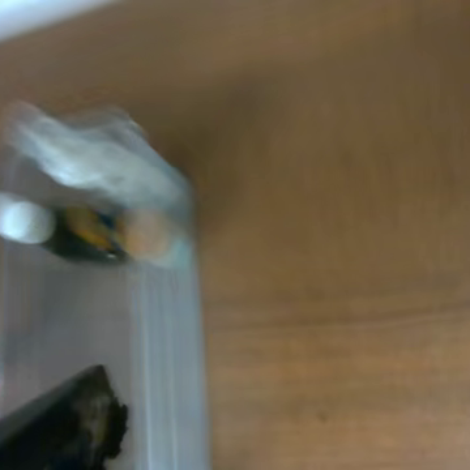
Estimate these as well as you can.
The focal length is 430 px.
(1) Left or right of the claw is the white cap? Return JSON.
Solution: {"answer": "left"}
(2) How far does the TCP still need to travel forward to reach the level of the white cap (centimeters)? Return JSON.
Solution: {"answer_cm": 21.3}
